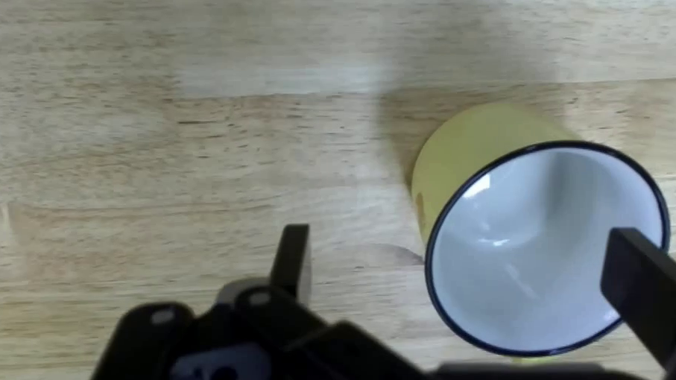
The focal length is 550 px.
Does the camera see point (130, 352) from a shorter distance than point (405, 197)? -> Yes
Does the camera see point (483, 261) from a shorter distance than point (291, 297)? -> No
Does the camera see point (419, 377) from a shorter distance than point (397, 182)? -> Yes
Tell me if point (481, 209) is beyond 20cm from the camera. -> Yes
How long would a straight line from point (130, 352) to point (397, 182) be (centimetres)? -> 20.7cm
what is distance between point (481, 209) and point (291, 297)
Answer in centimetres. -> 19.4cm
